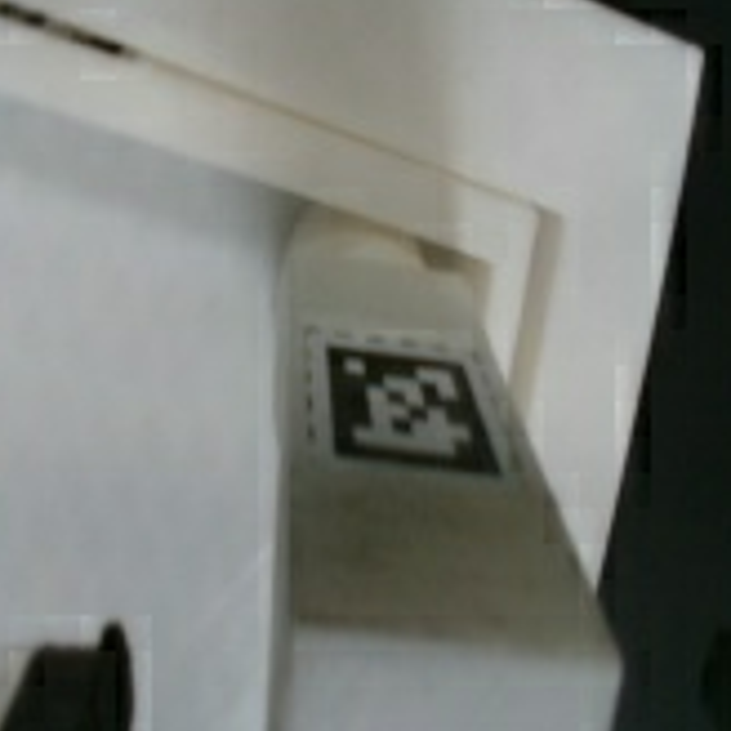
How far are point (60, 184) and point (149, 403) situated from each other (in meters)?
0.03

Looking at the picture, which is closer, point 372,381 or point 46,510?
point 372,381

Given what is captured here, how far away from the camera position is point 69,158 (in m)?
0.14

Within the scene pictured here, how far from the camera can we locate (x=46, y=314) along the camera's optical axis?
5.53 inches

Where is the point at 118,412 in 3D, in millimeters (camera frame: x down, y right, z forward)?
(5, -51, 146)

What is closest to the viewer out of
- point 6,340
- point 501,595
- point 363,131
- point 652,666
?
point 501,595

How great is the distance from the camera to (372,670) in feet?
0.20

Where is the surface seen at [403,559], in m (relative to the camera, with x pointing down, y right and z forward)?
(0.011, 0.004, 0.069)

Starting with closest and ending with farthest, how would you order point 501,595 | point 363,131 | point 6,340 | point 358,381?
1. point 501,595
2. point 358,381
3. point 363,131
4. point 6,340

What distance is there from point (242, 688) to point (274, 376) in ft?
0.14

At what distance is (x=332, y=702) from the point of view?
0.06 m

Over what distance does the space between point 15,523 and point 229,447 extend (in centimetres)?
4.5

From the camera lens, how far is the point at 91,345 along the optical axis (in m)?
0.14

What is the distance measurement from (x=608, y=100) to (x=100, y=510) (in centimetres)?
11.1

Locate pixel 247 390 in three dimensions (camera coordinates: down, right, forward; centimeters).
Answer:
(0.3, -2.5, 14.8)

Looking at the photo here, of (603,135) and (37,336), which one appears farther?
(37,336)

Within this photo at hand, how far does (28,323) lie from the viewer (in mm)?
141

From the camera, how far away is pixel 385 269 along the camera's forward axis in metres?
0.12

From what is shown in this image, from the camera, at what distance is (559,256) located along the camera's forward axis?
0.401ft

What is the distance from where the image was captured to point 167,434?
0.15 meters

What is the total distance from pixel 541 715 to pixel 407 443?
2.6cm

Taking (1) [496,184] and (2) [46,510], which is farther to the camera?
(2) [46,510]

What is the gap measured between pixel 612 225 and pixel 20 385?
116mm
